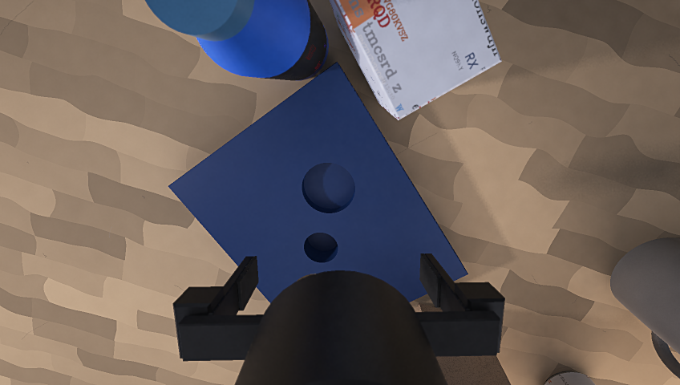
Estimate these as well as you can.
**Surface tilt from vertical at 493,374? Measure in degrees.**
0

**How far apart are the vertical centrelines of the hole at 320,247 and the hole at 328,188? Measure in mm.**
55

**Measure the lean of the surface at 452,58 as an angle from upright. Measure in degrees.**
90

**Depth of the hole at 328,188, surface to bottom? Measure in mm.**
10

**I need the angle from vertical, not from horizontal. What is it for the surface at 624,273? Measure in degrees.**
3

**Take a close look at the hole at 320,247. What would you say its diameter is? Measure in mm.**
30

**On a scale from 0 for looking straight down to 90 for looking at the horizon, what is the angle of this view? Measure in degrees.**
20

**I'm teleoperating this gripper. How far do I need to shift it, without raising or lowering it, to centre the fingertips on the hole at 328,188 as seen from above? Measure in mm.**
23

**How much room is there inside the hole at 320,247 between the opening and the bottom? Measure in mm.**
20

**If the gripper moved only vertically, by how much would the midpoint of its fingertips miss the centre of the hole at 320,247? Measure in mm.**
41

